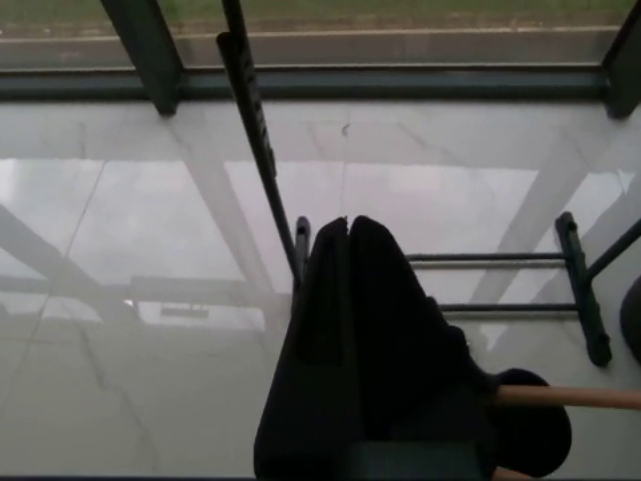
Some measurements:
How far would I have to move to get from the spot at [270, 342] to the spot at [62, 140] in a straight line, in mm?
around 964 millimetres
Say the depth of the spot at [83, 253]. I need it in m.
around 1.159 metres
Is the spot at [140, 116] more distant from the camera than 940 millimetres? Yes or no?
yes
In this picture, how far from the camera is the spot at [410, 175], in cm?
around 124.7 centimetres
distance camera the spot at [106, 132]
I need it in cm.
around 137.0 centimetres
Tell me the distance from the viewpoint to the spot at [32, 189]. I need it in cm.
around 127.2 centimetres
